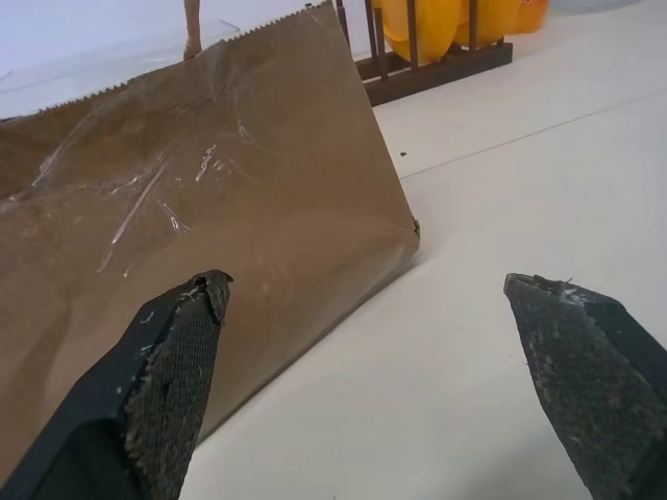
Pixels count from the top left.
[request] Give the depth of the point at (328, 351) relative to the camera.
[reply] Maybe 18.2 centimetres.
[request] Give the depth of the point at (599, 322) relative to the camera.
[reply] Maybe 7.0 centimetres.
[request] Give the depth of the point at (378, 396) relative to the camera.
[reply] Maybe 16.0 centimetres.
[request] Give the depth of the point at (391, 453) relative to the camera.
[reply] Maybe 14.0 centimetres.
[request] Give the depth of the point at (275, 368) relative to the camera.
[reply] Maybe 17.7 centimetres.
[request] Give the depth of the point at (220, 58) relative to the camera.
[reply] Maybe 15.3 centimetres.
